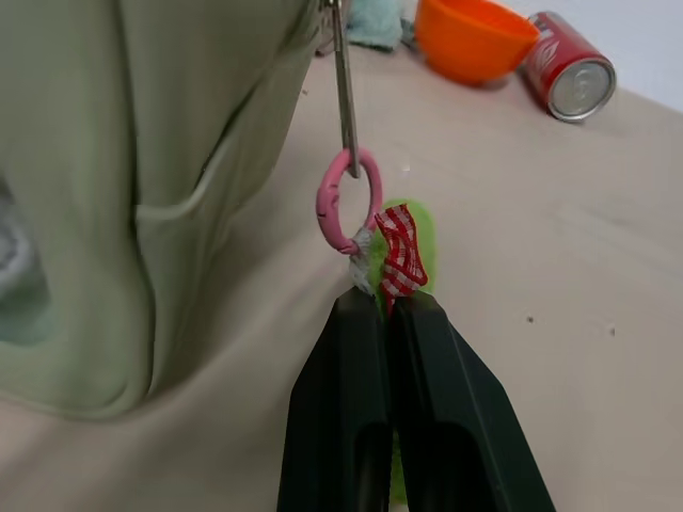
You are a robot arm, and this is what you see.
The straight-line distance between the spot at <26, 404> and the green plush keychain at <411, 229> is 0.115 m.
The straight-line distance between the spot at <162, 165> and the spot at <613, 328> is 0.231 m.
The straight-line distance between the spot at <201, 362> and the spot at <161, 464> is 0.033 m.
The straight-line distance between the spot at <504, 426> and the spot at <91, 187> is 0.077 m.
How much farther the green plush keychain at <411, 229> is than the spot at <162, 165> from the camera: 0.022 m.
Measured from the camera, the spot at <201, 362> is 0.139 m away.
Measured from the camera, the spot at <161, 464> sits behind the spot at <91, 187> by 0.042 m.
